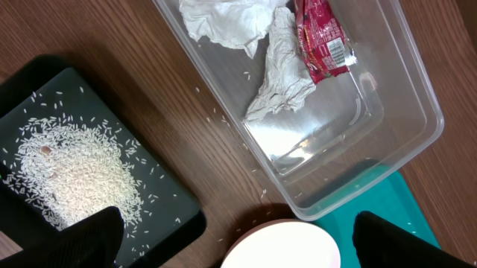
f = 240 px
Query: Which vertical direction in the frame gets the red wrapper at (322, 37) over to the teal tray at (388, 200)?
Result: Down.
Query: Lateral avoidance of the teal tray at (388, 200): which direction should the gripper move?
Result: Left.
Query: what side of the red wrapper at (322, 37) is the gripper on, horizontally speaking, in this image?
Result: Left.
Query: Would 50 centimetres of travel straight ahead put the fingertips further forward than the red wrapper at (322, 37)?
Result: Yes.
